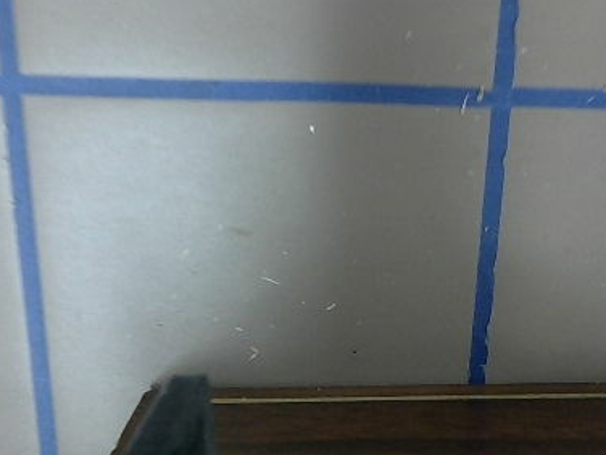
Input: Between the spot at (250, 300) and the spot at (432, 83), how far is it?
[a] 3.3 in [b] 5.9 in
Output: [b]
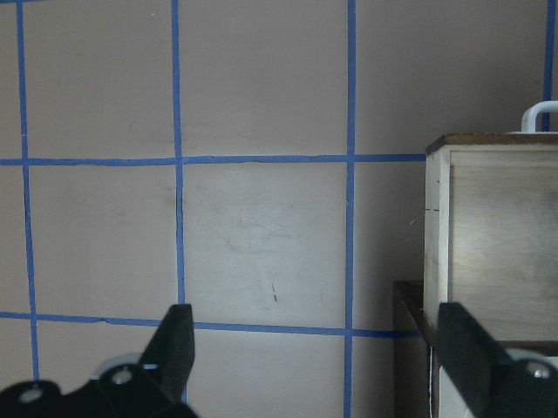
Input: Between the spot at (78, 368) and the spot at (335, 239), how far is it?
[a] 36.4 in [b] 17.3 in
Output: [b]
